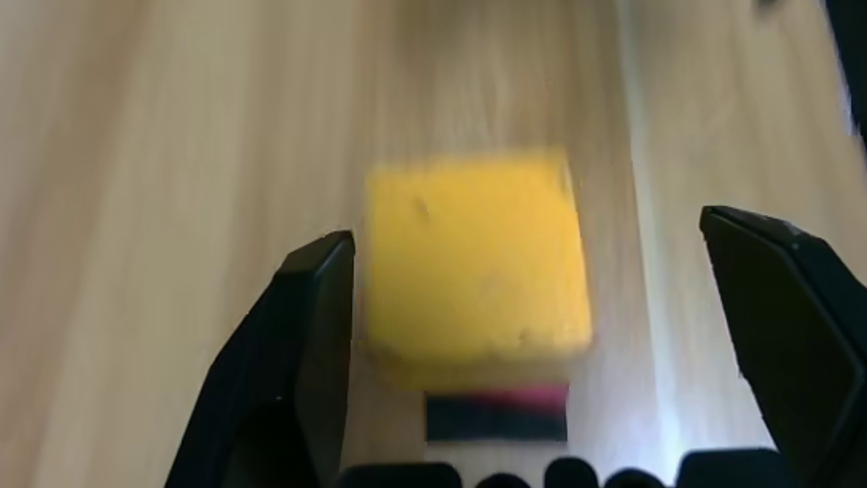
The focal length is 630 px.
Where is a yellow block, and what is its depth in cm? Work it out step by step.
Pixel: (477, 252)
Edges: (365, 282), (585, 263)
Apparent span = √((585 − 365)² + (282 − 263)²) = 221 px
Physical span ≈ 5.2 cm
Depth = focal length × physical span / apparent span = 630 × 5.2 / 221 = 14.8 cm
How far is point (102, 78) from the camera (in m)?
0.281
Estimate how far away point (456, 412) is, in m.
0.222
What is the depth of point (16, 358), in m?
0.234
